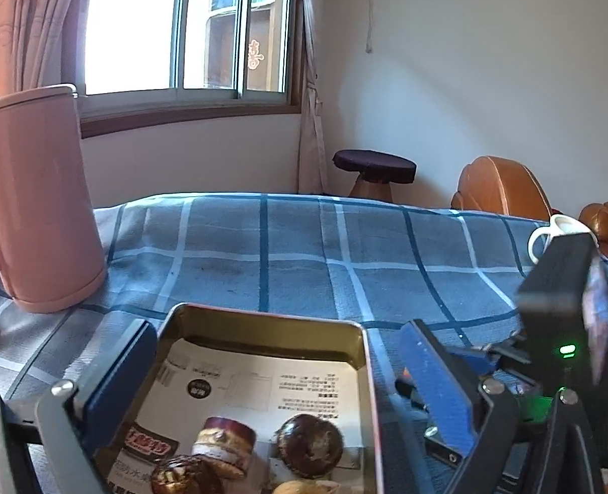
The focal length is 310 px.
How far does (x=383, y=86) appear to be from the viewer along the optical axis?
217.5 centimetres

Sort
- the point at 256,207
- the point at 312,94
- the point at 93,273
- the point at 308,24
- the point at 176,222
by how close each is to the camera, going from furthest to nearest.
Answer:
the point at 312,94
the point at 308,24
the point at 256,207
the point at 176,222
the point at 93,273

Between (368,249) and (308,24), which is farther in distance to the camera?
(308,24)

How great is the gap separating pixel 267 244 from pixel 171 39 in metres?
1.313

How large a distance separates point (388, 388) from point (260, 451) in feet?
0.363

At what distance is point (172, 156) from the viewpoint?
4.040 feet

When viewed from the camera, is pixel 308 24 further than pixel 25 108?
Yes

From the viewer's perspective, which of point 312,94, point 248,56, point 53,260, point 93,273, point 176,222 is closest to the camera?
point 53,260

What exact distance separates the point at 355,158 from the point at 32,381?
2.077m

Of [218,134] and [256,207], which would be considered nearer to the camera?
[256,207]

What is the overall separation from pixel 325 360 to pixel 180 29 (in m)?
1.483

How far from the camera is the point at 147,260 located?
33.5cm

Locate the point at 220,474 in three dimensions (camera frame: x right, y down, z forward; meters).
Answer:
(-0.043, 0.128, 0.133)

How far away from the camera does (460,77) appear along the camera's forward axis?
6.202ft

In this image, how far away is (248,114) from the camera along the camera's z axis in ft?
5.453

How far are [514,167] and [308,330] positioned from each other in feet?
4.970

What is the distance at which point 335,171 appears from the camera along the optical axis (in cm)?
245.4

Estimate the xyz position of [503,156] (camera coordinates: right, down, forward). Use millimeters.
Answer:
(1599, -691, 1988)

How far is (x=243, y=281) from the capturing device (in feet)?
1.089

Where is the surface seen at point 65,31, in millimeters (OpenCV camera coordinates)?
(-744, -690, 571)

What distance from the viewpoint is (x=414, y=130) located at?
2222 mm

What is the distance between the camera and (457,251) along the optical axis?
16.35 inches

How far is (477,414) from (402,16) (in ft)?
8.819
